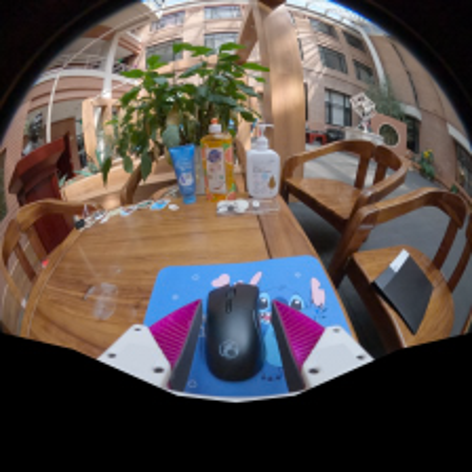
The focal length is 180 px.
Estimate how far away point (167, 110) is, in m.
0.68
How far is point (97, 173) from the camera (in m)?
1.75
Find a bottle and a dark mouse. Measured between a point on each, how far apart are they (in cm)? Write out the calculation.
Bottle: pixel (218, 146), depth ≈ 40.6 cm
Dark mouse: pixel (232, 336), depth ≈ 15.2 cm
Difference in the image plane ≈ 30.9 cm
Depth difference = 40.6 - 15.2 = 25.4 cm
Distance = √(difference in the image plane² + depth difference²) = √(30.9² + 25.4²) = 40.0 cm
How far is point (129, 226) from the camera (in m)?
0.41
